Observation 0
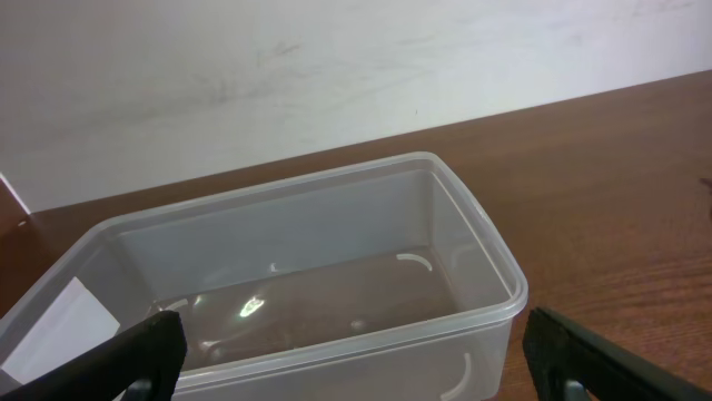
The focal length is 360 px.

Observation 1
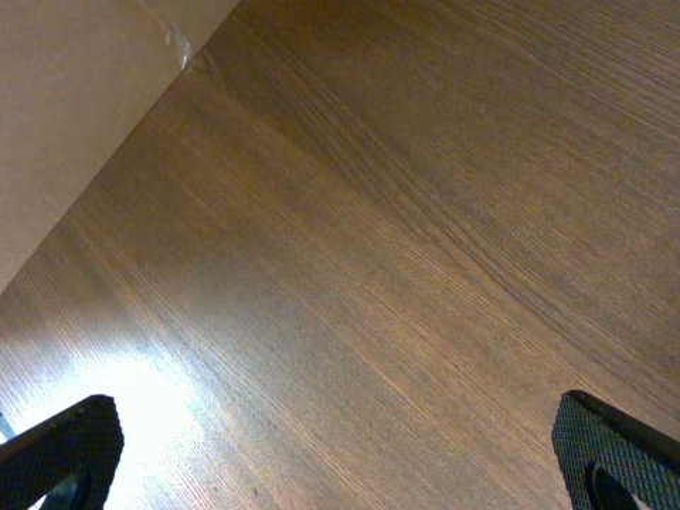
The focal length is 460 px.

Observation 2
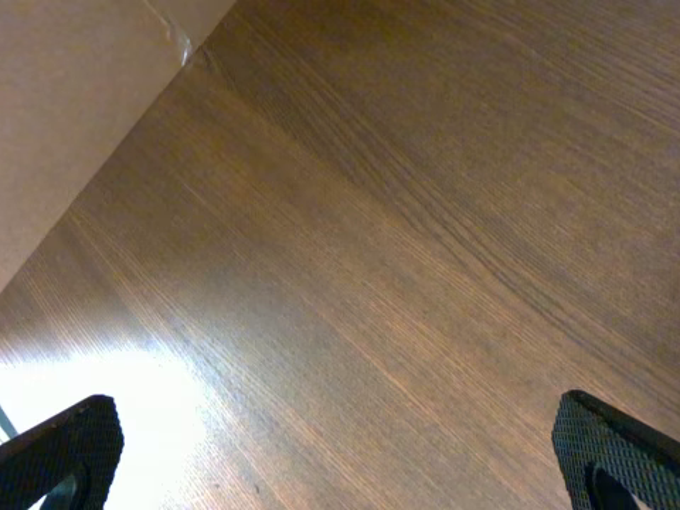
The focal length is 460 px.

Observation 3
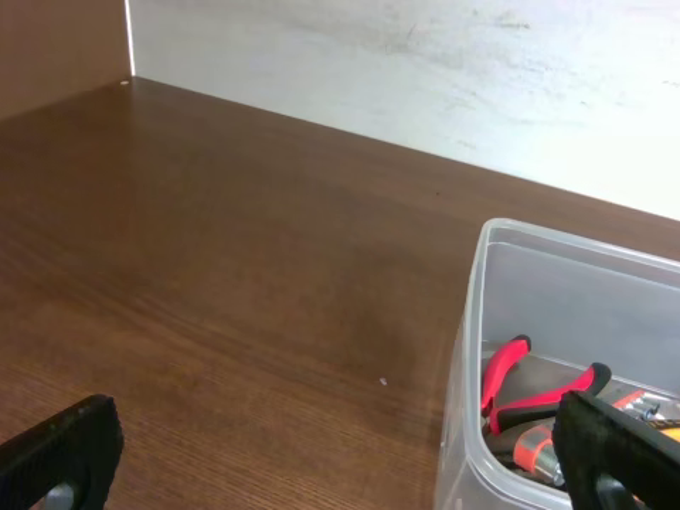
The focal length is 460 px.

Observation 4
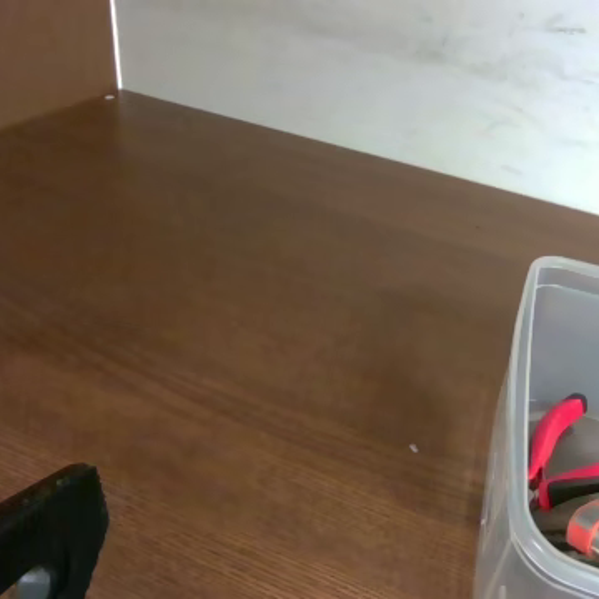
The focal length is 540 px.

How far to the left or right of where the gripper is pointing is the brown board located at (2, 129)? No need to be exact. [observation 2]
28 centimeters left

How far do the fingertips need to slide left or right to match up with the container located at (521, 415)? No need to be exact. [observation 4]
6 centimeters right

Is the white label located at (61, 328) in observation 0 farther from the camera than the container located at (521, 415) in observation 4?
yes

